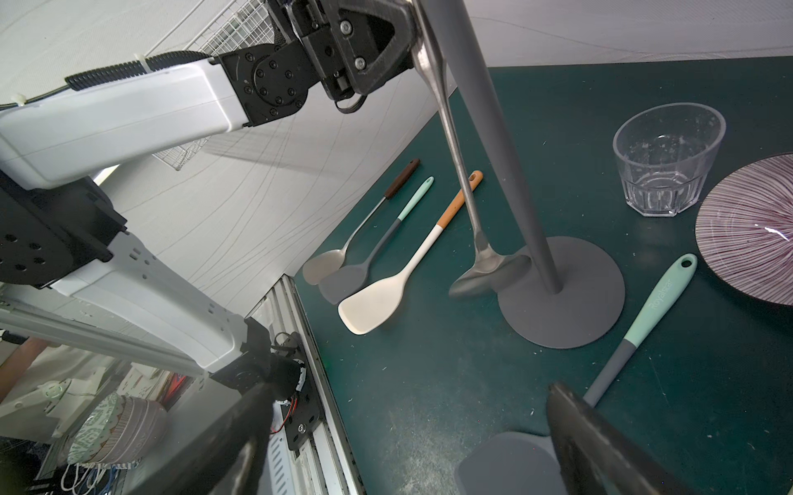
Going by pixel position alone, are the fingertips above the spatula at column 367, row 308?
No.
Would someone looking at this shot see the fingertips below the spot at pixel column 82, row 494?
No.
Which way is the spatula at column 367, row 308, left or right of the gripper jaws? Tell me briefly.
For the spatula at column 367, row 308, it's left.
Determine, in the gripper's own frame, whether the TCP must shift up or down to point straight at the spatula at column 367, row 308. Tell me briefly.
The gripper should go down.
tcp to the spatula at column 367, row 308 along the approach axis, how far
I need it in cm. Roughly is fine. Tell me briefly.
About 31 cm.
